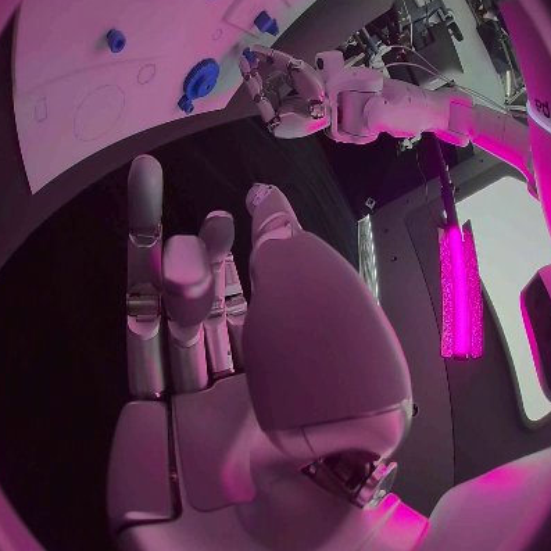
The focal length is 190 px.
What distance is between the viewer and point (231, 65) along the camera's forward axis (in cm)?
23.8

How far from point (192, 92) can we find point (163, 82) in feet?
0.179

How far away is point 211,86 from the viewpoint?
0.723 ft

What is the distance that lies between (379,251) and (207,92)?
104.38 inches

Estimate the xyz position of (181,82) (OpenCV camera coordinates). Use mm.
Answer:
(-132, -217, 186)

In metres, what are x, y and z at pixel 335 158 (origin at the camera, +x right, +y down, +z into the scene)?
(0.940, -1.432, 2.593)

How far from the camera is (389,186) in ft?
8.532

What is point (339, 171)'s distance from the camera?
2679 millimetres

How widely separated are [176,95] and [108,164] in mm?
140

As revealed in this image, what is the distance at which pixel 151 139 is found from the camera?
0.845ft

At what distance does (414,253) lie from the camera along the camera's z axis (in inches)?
79.56

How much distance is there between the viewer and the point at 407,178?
244.7 centimetres

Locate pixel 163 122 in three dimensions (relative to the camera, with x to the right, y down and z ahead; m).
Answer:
(-0.182, -0.198, 0.229)

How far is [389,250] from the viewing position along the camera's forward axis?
228.1cm

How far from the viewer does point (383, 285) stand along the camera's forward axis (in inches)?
82.45
